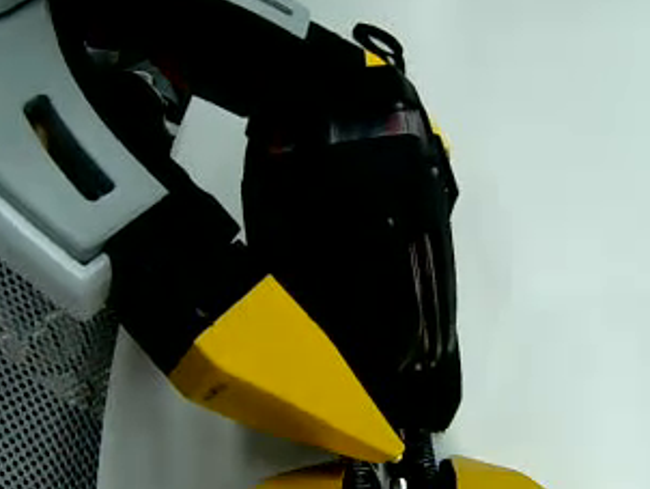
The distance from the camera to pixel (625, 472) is 10.4 centimeters.
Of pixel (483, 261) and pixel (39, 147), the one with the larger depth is pixel (483, 261).
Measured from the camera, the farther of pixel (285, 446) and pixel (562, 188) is pixel (562, 188).
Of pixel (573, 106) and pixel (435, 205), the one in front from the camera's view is pixel (435, 205).
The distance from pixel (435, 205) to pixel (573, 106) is 17.8 centimeters.
